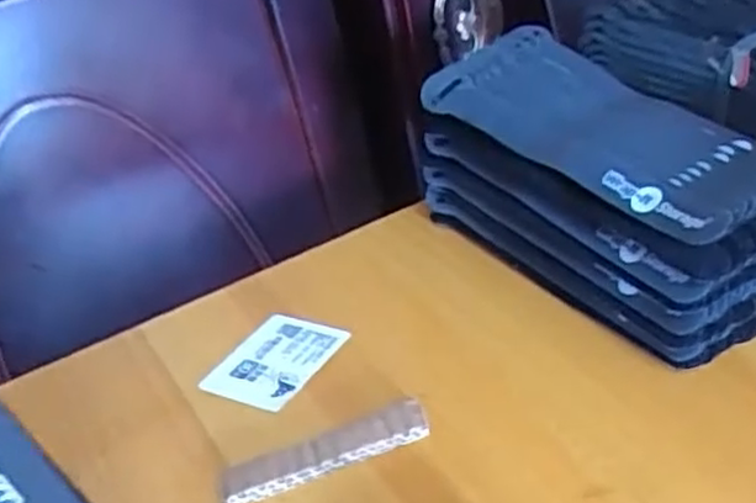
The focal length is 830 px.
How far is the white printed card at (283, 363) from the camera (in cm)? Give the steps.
Opposite edges: (199, 388), (350, 333)
Actual size ≈ 7.7 cm
Apparent size = sqrt((350 - 199)^2 + (388 - 333)^2) = 161 px
Depth = focal length * actual size / apparent size = 830 * 7.7 / 161 = 39.7 cm
